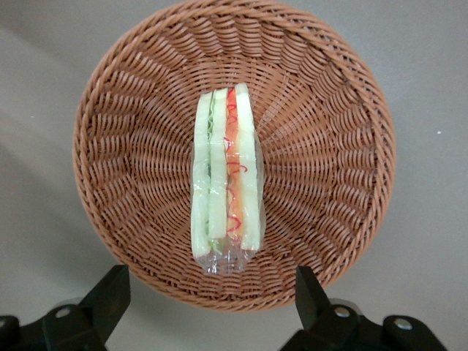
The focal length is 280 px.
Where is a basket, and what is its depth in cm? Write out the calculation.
Position in the image: (324, 127)
Opposite edges: (73, 155), (394, 155)
Apparent size = 394 - 73 = 321 px
True size ~ 28.9 cm
Distance = focal length * true size / apparent size = 280 * 28.9 / 321 = 25.2 cm
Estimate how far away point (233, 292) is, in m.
0.30
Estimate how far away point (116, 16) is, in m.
0.28
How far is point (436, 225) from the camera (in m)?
0.31
